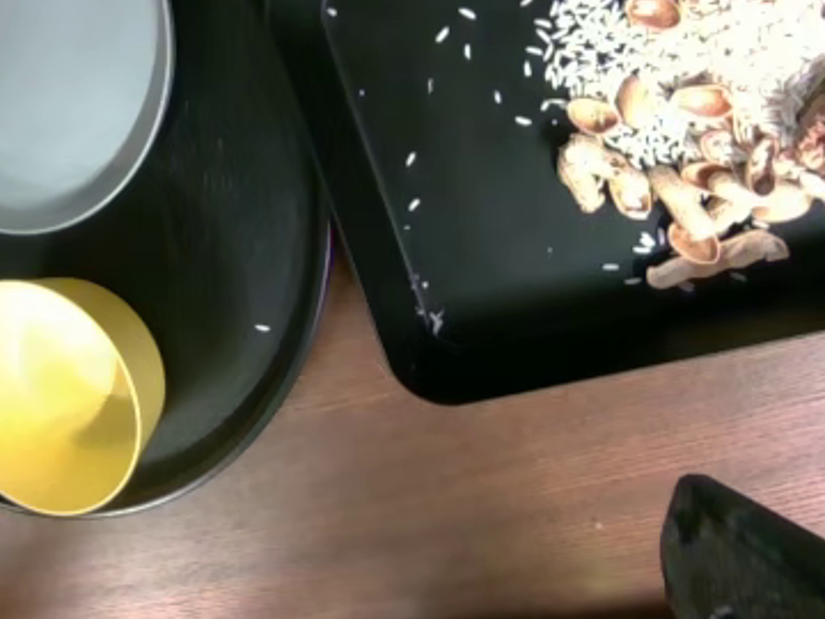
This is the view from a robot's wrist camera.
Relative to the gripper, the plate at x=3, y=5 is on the left.
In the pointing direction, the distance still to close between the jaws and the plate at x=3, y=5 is 30 cm.
